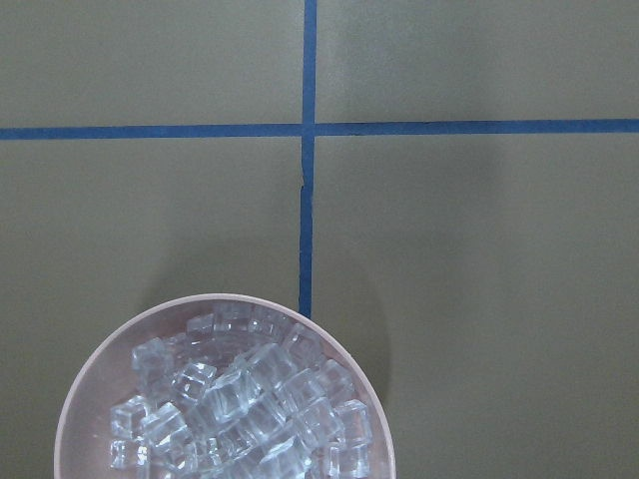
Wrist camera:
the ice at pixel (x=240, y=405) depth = 30 cm
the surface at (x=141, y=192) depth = 38 cm
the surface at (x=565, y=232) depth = 34 cm
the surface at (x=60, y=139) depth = 38 cm
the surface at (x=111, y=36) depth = 38 cm
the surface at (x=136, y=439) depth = 31 cm
